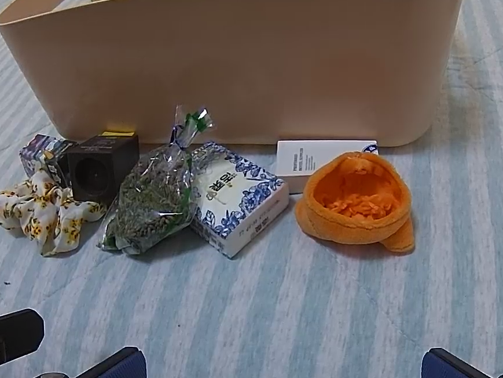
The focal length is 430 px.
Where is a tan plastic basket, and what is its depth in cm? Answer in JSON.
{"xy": [297, 24], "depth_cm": 18.8}
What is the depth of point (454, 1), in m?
0.178
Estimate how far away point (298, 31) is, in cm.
19.2
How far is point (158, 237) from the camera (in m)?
0.216
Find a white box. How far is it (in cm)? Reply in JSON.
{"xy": [239, 196], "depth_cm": 22.0}
